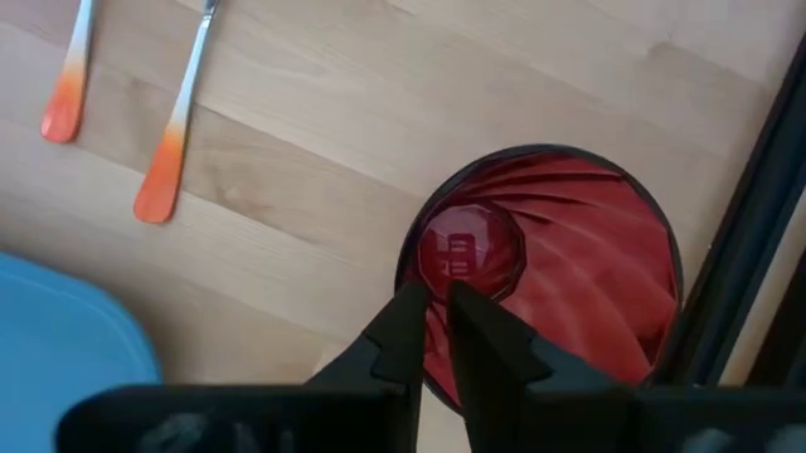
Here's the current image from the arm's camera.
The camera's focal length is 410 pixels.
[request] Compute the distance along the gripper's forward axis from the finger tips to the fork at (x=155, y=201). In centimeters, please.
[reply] The fork at (x=155, y=201) lies ahead of the gripper tips, along the gripper axis, by 11.5 cm.
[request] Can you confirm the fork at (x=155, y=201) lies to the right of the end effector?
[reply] nope
